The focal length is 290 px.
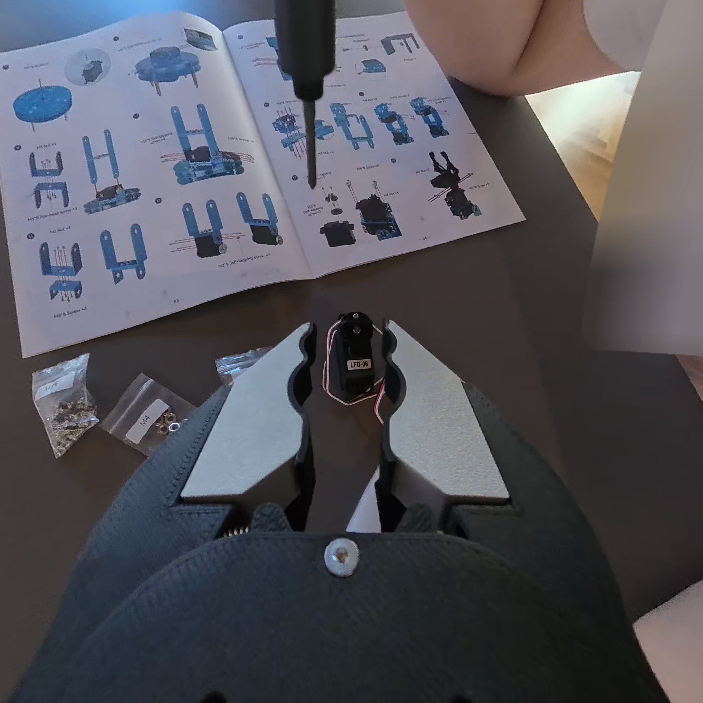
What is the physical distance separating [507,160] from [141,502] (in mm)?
379

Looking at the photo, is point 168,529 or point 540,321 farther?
point 540,321

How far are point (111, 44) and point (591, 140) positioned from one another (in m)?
2.467

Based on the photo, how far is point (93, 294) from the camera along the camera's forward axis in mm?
215

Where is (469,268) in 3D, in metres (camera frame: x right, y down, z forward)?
(0.104, -0.073, 0.258)

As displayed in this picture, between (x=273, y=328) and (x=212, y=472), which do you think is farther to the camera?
(x=273, y=328)

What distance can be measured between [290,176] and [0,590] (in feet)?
1.103

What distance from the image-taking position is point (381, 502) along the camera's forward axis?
0.199 meters

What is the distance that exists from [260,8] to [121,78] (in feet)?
0.556

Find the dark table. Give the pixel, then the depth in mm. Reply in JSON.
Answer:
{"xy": [476, 304], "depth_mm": 250}

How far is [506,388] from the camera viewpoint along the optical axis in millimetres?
233

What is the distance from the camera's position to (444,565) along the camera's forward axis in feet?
0.161

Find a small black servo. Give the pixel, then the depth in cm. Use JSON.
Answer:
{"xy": [356, 364], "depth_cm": 18.4}

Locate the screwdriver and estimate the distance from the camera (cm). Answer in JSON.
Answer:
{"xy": [306, 57], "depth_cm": 8.0}

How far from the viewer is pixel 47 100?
25.0 cm

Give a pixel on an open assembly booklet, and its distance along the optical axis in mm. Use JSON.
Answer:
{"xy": [189, 171], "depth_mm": 238}

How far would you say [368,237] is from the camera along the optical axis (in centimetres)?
25.3

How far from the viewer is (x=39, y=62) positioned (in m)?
0.258

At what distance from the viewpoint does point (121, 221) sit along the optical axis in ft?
0.749

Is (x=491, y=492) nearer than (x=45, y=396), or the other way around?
(x=491, y=492)

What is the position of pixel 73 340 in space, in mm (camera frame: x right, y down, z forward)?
(-194, -8, 206)
